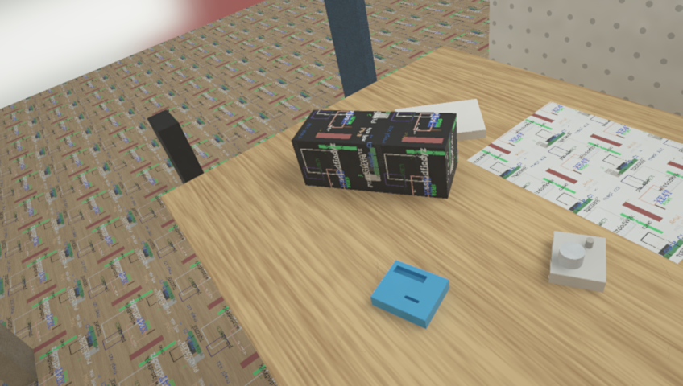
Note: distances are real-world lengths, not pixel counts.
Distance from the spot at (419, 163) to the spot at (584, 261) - 231 millimeters
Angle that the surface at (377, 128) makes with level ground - 0 deg
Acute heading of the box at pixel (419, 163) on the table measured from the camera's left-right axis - 21 deg
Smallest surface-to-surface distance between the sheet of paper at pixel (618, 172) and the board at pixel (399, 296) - 196 millimeters
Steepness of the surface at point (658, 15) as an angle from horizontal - 90 deg
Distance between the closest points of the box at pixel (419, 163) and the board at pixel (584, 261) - 148 millimeters
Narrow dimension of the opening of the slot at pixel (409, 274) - 10 millimeters
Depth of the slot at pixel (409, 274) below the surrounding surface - 8 millimeters
